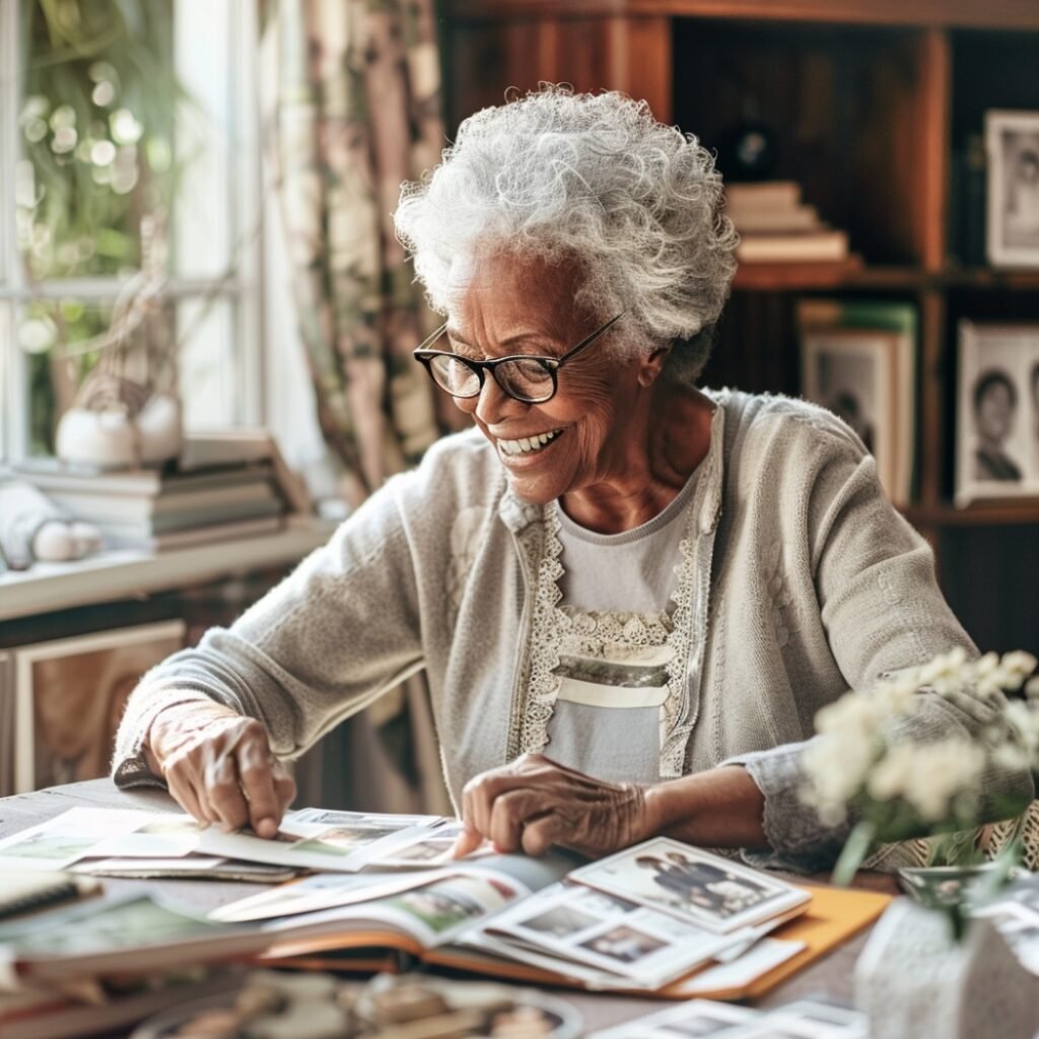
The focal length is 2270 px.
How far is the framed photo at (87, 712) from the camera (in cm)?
241.2
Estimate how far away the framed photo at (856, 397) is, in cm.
290.3
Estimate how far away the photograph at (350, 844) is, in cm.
177.3
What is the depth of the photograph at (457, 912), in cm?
160.3
